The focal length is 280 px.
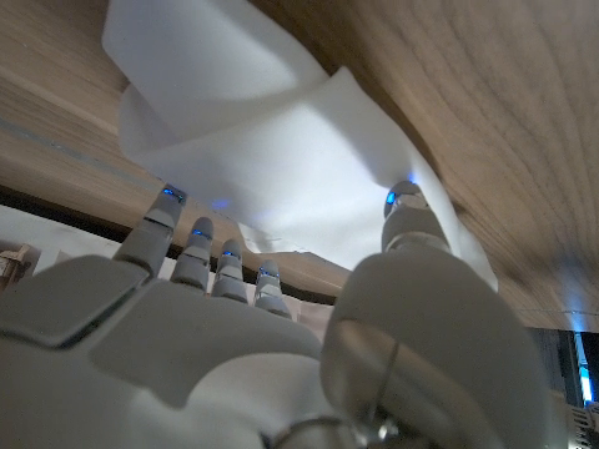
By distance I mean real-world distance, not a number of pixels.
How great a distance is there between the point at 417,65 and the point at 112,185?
313mm

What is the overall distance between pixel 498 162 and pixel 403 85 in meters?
0.086

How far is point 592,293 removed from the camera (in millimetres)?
374

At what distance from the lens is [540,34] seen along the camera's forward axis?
10.9 centimetres

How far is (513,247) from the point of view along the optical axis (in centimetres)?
28.5

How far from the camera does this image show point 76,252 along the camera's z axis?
1.282 feet

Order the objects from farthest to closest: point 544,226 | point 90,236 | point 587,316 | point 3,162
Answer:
point 587,316 → point 90,236 → point 3,162 → point 544,226

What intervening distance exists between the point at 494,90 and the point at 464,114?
16 millimetres

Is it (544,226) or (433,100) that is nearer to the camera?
(433,100)

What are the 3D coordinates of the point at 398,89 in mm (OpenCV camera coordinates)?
(48, -60, 138)

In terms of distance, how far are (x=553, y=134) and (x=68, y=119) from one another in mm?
310

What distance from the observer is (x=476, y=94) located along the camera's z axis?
0.442ft

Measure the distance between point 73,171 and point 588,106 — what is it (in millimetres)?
399

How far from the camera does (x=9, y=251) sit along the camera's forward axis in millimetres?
348

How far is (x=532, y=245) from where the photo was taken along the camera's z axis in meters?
0.273

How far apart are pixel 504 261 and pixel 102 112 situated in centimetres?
40.7

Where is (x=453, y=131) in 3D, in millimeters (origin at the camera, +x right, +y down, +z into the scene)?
(85, -47, 158)

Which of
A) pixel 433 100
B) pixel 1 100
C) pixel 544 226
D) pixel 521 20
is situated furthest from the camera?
pixel 544 226

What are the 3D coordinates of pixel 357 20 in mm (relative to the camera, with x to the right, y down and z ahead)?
(23, -74, 112)

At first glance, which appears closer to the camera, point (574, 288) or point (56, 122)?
point (56, 122)

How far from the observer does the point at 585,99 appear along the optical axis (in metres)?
0.130

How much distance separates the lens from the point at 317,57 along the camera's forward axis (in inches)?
4.88

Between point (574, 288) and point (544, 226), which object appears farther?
point (574, 288)
